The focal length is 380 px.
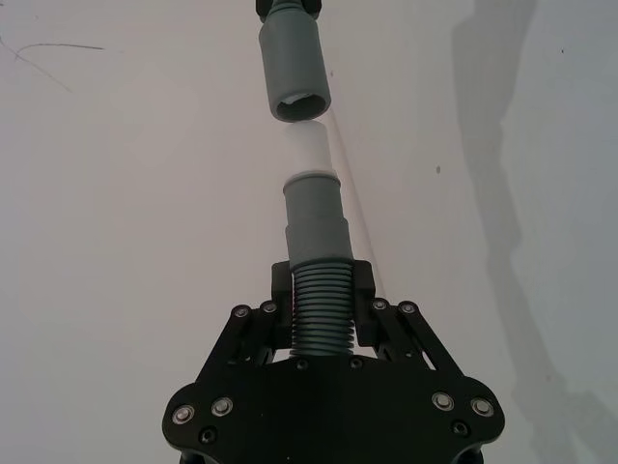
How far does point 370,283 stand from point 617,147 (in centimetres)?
11.3

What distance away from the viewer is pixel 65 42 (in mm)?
475

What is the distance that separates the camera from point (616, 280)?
15.0 cm

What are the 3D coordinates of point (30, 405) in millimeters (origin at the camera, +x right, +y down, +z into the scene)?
(-277, 171, 375)

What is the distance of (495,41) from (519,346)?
0.17 m

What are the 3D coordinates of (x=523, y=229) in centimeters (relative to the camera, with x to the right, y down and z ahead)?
(10.9, -0.2, 19.2)

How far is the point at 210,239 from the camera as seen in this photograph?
421 millimetres

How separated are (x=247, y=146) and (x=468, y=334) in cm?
32.4

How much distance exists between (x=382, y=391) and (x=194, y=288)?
0.33 metres

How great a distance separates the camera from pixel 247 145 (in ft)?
1.47

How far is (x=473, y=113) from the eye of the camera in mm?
226

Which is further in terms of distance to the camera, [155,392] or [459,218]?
[155,392]

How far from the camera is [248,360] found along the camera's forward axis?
12.8cm

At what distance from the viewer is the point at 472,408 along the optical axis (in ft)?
0.33

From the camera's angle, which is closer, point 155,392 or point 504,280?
point 504,280

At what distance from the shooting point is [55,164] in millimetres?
435

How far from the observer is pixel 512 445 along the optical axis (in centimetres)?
19.5

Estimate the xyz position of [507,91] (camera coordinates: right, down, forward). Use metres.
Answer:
(0.107, -0.077, 0.203)

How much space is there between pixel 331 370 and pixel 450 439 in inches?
1.41

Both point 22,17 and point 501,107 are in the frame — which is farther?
point 22,17

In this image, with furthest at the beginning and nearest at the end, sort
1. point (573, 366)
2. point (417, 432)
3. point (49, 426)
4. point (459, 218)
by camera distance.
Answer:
point (49, 426), point (459, 218), point (573, 366), point (417, 432)

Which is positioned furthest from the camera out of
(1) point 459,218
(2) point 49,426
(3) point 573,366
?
(2) point 49,426

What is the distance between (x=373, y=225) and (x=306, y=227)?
0.615ft
